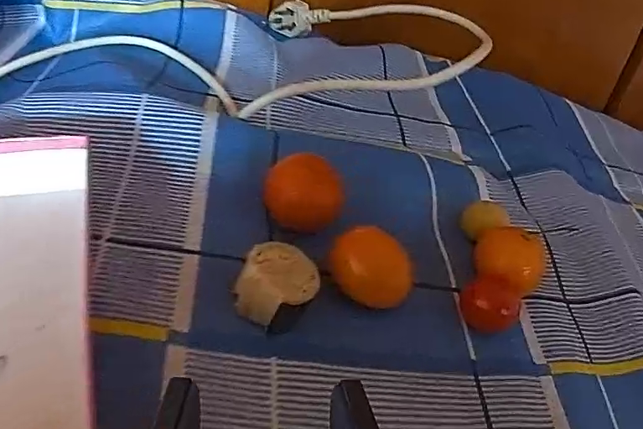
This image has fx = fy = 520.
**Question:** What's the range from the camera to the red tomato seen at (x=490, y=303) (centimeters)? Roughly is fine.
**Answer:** 23 cm

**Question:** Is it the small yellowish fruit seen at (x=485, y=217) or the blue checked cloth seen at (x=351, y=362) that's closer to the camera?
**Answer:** the blue checked cloth

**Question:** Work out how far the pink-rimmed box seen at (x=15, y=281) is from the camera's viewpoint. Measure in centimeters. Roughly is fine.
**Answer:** 20 cm

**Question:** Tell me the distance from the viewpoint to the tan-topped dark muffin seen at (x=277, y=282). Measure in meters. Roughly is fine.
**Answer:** 0.20 m

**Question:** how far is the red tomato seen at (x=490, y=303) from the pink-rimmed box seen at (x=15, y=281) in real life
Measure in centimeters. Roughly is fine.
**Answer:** 21 cm

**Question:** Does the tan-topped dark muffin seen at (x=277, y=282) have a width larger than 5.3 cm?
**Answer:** nope

